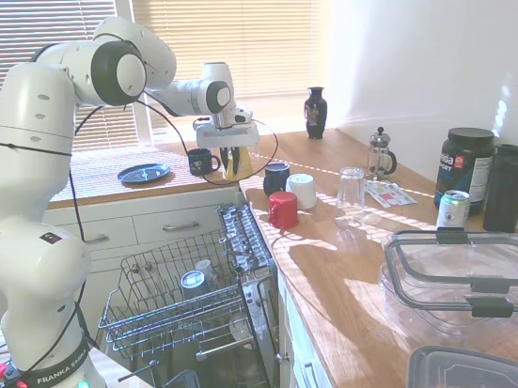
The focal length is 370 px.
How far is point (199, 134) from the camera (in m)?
1.149
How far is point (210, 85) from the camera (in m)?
0.965
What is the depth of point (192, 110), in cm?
99.9
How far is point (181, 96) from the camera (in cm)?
98.8
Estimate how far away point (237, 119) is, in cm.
108.2
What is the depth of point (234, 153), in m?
1.163
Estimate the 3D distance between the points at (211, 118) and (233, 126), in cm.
7.1
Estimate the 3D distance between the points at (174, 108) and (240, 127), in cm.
20.2
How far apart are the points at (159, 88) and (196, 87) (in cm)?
17.3
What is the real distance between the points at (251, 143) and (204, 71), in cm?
24.9
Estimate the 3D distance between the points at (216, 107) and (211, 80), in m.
0.074
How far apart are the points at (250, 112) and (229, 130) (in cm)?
8.2
